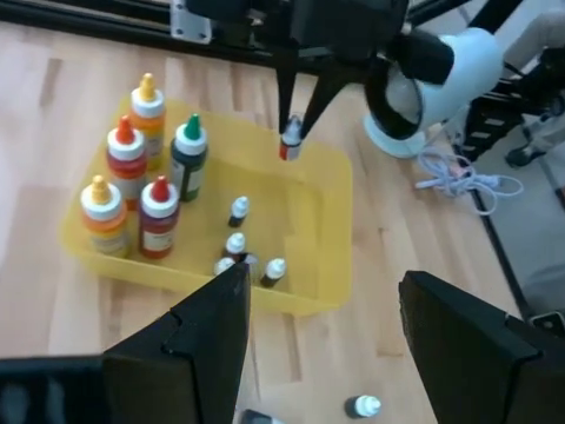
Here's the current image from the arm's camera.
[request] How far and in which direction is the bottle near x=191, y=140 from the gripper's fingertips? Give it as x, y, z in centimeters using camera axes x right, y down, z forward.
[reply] (-10.4, -8.6, 23.3)
